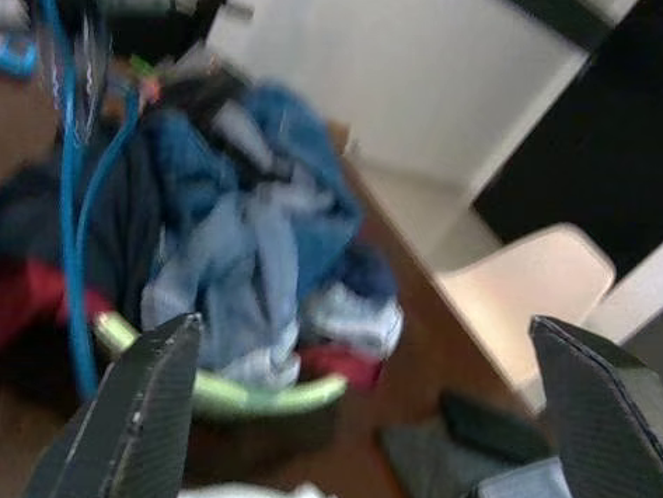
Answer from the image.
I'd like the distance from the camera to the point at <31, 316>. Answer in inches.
13.9

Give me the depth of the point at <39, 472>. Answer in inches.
2.8

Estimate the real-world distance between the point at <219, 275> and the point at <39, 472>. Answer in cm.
33.1

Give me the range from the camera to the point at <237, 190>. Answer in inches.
18.5

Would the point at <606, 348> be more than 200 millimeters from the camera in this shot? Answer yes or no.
No

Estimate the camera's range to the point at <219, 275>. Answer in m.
0.399

